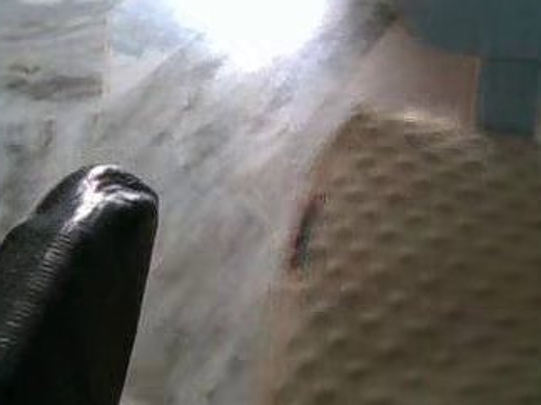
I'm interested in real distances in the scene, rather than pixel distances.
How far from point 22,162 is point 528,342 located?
0.940 meters

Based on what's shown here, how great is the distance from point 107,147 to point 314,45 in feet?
1.401

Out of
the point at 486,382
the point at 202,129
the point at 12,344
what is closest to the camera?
the point at 12,344

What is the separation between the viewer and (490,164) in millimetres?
429

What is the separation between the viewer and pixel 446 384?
33.7 cm

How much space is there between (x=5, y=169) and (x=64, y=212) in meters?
1.093

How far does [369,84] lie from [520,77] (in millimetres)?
742

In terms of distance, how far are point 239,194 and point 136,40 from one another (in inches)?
18.74

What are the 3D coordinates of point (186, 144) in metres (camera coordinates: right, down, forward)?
(-0.133, -0.094, 1.111)

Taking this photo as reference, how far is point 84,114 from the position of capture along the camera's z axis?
46.73 inches

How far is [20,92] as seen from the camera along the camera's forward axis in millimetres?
1242

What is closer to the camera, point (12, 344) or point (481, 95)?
point (12, 344)

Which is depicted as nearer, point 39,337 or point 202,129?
point 39,337

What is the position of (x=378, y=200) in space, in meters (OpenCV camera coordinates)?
(0.067, -0.001, 0.416)

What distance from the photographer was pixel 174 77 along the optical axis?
1233 mm

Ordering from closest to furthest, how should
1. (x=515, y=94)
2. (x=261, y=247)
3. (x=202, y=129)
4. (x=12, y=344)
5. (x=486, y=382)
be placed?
(x=12, y=344)
(x=486, y=382)
(x=515, y=94)
(x=261, y=247)
(x=202, y=129)

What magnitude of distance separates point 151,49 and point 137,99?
0.150 metres

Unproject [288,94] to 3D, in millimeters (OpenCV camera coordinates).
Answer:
(33, -188, 1176)

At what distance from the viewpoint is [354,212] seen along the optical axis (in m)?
0.416

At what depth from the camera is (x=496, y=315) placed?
0.354m

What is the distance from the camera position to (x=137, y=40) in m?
1.327

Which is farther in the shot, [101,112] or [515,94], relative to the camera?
[101,112]

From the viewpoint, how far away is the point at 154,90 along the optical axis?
1.215 meters
